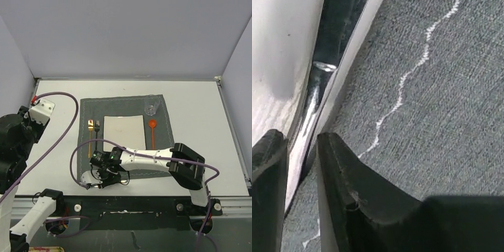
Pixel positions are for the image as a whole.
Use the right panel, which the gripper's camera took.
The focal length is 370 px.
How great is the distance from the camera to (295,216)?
19.7 centimetres

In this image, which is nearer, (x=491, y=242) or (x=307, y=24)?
(x=491, y=242)

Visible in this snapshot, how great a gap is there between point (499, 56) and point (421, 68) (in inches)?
1.20

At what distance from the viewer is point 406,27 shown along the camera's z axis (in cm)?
14.2

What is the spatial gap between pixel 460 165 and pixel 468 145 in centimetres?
1.3

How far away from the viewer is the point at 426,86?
16.0cm

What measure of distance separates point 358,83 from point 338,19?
0.096 feet

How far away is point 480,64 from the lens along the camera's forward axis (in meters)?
0.157

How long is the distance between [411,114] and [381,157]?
27 mm

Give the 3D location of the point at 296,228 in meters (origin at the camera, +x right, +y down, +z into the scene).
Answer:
(-0.044, 0.056, 0.203)

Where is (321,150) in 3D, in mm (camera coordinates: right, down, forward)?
(-19, 8, 125)

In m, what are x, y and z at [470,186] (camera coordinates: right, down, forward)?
(0.045, 0.029, 0.199)

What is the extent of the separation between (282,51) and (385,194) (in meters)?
0.082

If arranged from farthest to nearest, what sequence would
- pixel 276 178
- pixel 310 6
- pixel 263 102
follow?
pixel 263 102 → pixel 310 6 → pixel 276 178

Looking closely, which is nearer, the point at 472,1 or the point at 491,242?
the point at 491,242

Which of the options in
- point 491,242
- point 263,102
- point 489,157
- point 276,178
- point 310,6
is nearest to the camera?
point 491,242

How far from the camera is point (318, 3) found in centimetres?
13.2

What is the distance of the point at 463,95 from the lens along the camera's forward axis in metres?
0.164

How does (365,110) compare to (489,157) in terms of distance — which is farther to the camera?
(489,157)

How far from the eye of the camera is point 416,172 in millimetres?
189

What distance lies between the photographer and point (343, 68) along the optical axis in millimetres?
147

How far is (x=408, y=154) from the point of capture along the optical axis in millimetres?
181

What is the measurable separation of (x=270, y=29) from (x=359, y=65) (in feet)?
0.124
